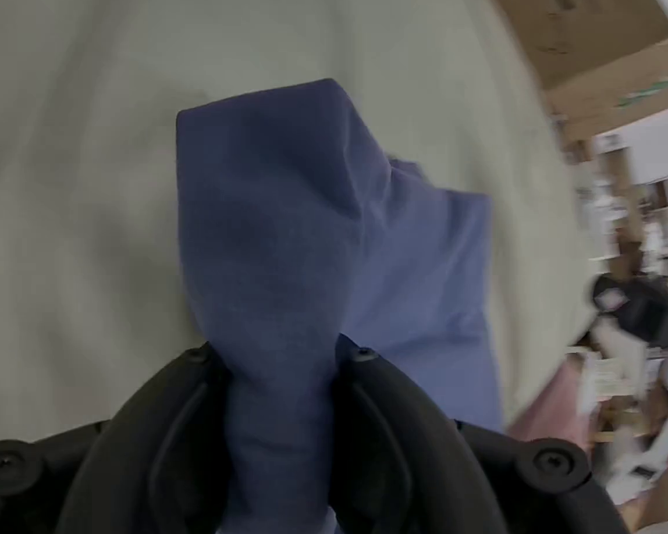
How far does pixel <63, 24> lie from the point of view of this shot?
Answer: 8.9 cm.
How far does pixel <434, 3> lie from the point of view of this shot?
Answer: 34.0 cm.
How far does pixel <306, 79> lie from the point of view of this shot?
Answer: 18.0 cm.
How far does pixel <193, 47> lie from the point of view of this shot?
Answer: 13.4 cm.
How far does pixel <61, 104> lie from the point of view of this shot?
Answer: 9.4 cm.
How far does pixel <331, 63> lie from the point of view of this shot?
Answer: 19.5 cm.
